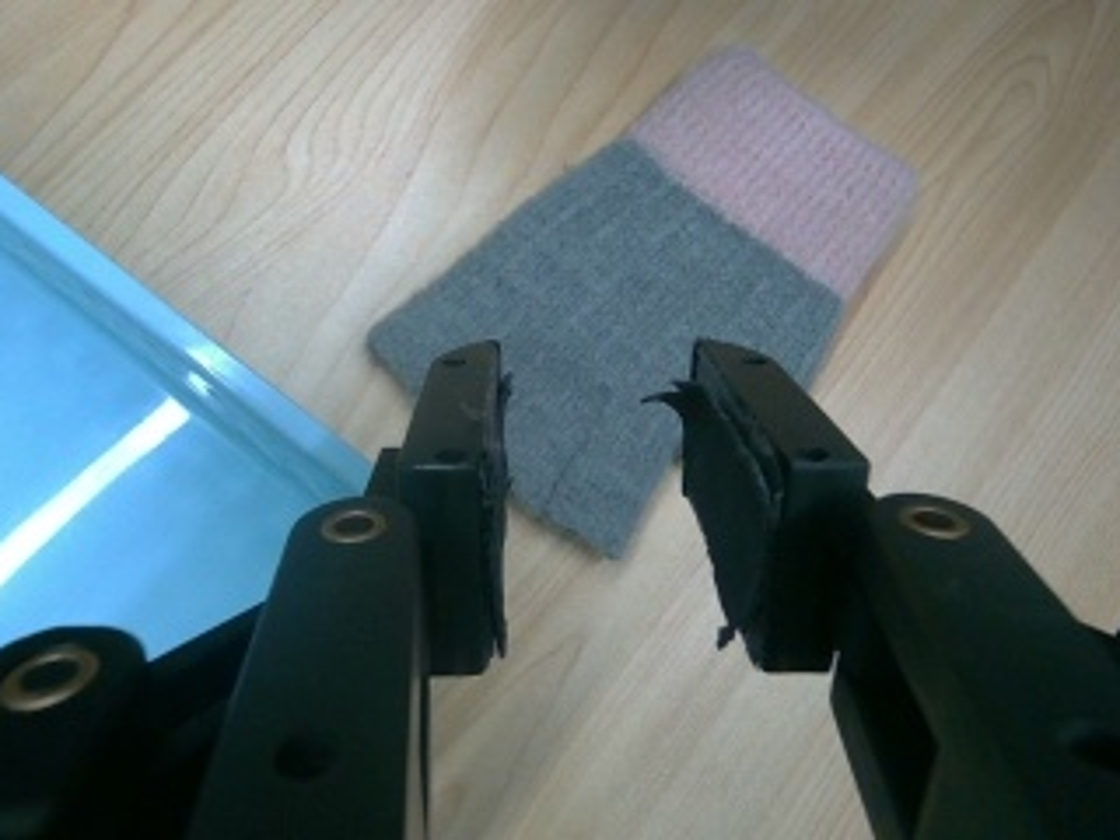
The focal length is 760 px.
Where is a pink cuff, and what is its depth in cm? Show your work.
Pixel: (806, 183)
Endpoints: (676, 88), (887, 244)
Size in the image = √((887 − 676)² + (244 − 88)²) = 262 px
Actual size ≈ 8.1 cm
Distance = focal length × actual size / size in the image = 760 × 8.1 / 262 = 23.5 cm
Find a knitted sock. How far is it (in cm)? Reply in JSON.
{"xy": [712, 236], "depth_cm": 22.5}
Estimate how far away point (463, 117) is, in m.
0.238
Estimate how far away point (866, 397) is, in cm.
23.1
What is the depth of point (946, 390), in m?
0.235
